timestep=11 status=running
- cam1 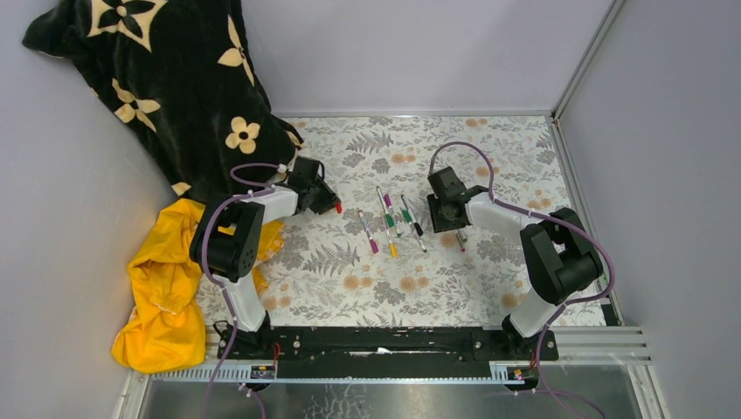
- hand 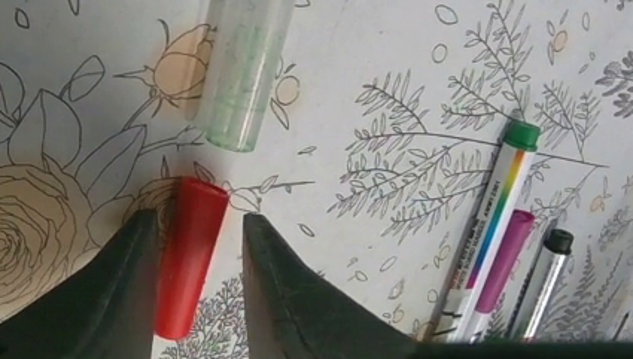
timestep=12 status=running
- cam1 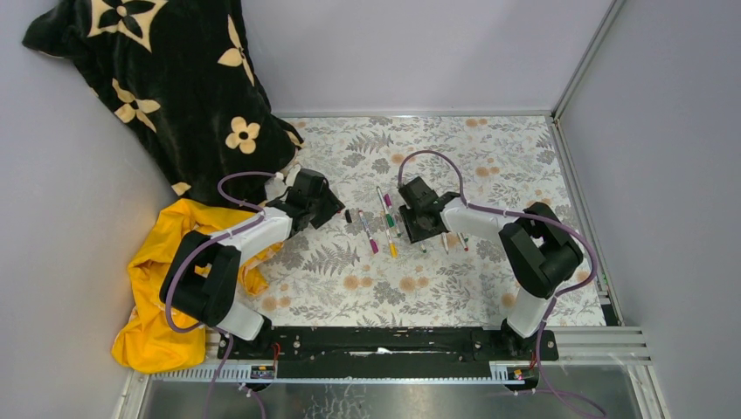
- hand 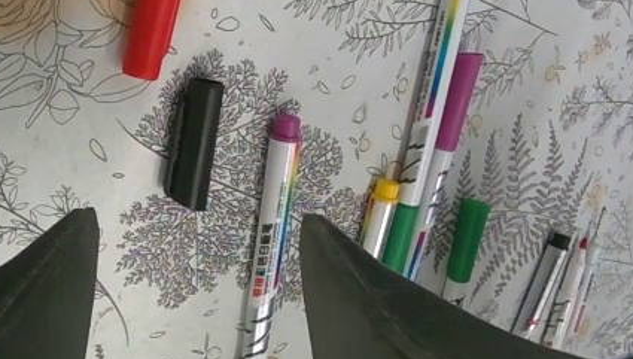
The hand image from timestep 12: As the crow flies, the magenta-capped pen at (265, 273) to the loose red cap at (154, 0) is 4 inches.
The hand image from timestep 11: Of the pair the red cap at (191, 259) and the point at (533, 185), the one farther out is the point at (533, 185).
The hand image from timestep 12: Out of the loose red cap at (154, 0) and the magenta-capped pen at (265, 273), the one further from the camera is the magenta-capped pen.
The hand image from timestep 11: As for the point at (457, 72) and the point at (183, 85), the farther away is the point at (457, 72).
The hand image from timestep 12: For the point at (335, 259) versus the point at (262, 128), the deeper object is the point at (262, 128).
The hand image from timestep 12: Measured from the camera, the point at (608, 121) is 15 inches away.
